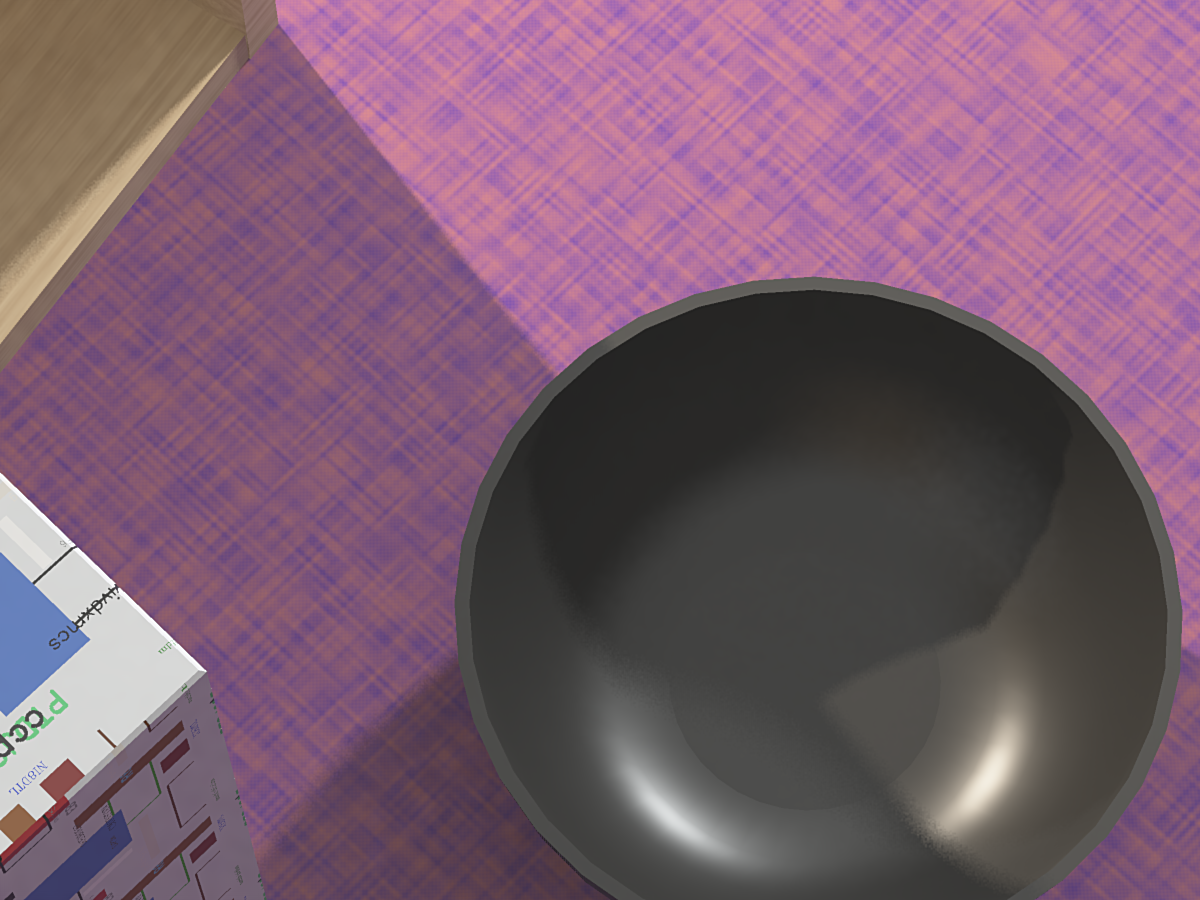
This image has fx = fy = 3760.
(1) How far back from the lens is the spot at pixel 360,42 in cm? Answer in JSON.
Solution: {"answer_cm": 85.8}
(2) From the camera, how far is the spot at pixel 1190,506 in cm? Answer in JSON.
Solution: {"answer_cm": 81.7}
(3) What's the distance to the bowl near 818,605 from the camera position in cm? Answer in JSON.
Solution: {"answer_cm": 80.3}
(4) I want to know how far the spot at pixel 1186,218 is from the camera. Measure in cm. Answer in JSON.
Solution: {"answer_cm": 84.3}
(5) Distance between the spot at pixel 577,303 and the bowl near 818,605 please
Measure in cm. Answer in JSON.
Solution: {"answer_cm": 8.9}
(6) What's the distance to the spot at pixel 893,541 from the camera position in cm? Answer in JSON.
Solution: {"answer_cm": 80.8}
